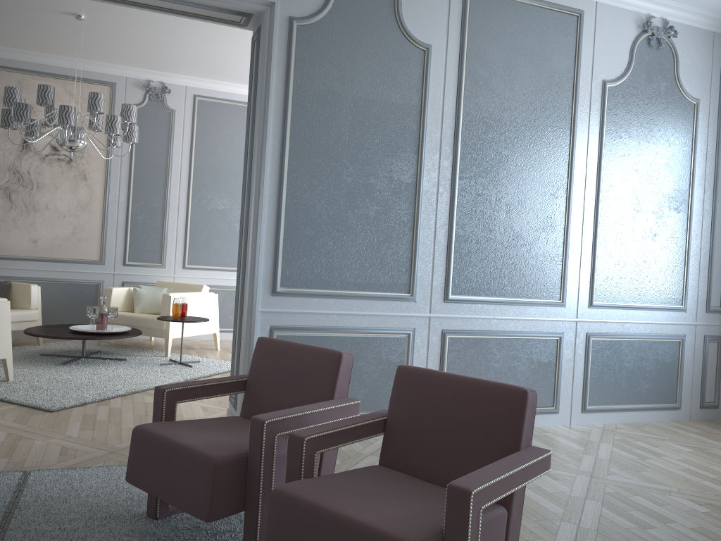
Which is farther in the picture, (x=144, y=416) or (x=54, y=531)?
(x=144, y=416)

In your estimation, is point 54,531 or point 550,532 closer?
point 54,531

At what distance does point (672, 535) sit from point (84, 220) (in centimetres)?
571

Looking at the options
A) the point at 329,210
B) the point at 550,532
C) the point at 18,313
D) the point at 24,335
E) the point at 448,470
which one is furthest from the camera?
the point at 24,335

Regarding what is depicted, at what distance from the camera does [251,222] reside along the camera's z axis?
3.19 m

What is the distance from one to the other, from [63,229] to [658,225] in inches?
209

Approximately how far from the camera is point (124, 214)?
6.37 metres

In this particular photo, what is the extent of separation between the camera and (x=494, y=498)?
145cm

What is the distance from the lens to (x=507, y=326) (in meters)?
3.73

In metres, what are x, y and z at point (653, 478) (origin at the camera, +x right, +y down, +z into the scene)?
(1.40, 1.04, 2.97)

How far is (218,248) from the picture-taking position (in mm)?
6707

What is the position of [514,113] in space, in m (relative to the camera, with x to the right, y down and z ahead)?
(0.92, -0.87, 3.71)

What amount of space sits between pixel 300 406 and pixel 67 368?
123 inches

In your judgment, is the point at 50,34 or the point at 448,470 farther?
the point at 50,34

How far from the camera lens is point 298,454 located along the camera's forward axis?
1.69m

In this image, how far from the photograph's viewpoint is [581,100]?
3887 mm

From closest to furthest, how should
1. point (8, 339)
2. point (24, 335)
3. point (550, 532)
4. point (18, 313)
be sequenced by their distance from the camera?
point (550, 532), point (8, 339), point (18, 313), point (24, 335)

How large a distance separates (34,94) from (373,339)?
4.64m

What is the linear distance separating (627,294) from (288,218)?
229 centimetres

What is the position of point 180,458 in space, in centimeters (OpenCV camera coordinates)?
(-54, 60, 187)

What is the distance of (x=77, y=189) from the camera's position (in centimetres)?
621

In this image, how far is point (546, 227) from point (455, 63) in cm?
112

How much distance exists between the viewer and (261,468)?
1.83 meters
